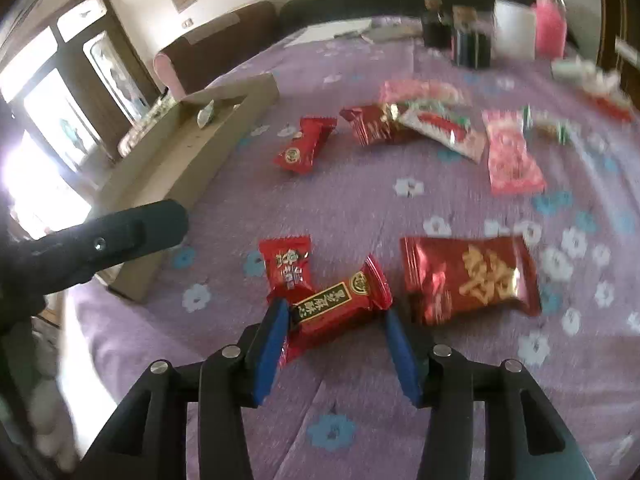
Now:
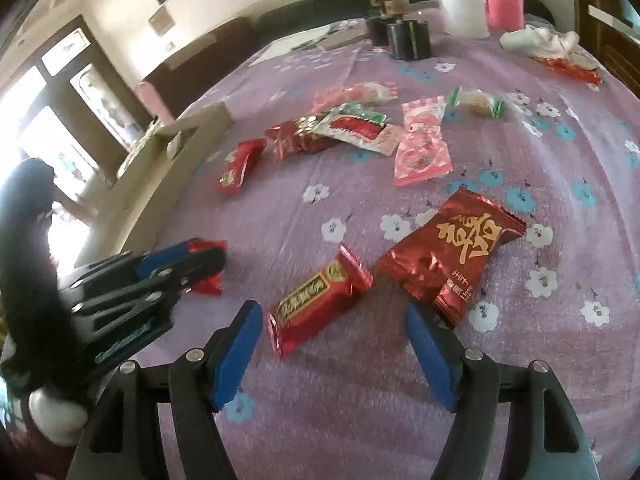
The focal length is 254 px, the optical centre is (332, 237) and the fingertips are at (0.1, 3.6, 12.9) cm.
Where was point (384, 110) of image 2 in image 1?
[462, 114]
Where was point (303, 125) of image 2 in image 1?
[387, 112]
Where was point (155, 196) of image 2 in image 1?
[191, 167]
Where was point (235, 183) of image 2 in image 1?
[304, 162]
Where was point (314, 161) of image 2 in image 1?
[399, 153]
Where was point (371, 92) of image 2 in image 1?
[448, 94]
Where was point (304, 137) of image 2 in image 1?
[389, 125]
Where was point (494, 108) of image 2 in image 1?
[560, 134]
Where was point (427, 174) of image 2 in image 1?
[523, 187]
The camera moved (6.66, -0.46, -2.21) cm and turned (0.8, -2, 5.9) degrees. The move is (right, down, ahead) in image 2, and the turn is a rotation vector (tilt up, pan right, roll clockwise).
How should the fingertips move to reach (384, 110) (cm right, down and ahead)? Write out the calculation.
Same point in image 1: (462, 114)
Lens distortion: too large to triangulate
Depth by eye ≈ 21.8 cm
Right of the camera ≈ 5.0 cm
Down from the camera ≈ -12.2 cm
Offset = (right, down, depth) - fingertips = (5.0, -12.2, 21.8) - (0.1, 3.6, 12.9) = (4.9, -15.8, 8.9) cm
Would the fingertips close on that exact spot? no
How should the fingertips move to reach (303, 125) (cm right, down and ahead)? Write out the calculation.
Same point in image 1: (387, 112)
Lens distortion: too large to triangulate
Depth by eye ≈ 20.8 cm
Right of the camera ≈ -2.6 cm
Down from the camera ≈ -9.9 cm
Offset = (right, down, depth) - fingertips = (-2.6, -9.9, 20.8) - (0.1, 3.6, 12.9) = (-2.7, -13.5, 7.9) cm
Would the fingertips close on that exact spot? no
